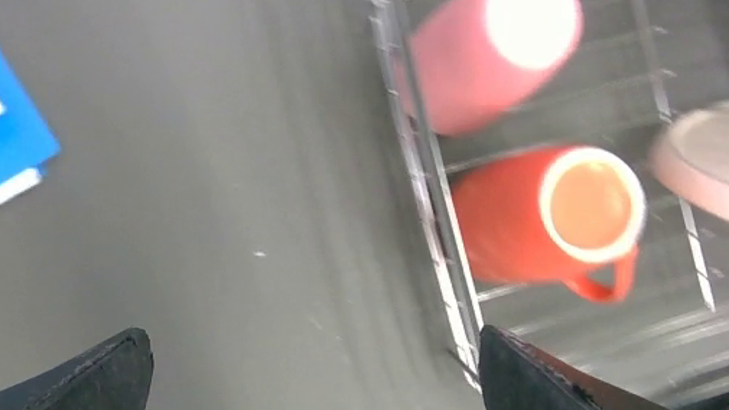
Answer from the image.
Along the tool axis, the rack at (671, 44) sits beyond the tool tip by 33.2 cm.
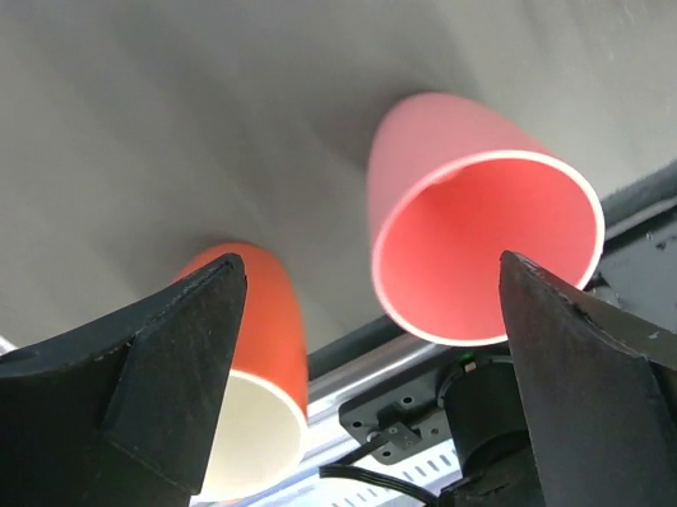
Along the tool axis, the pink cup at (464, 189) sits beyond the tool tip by 8.1 cm.
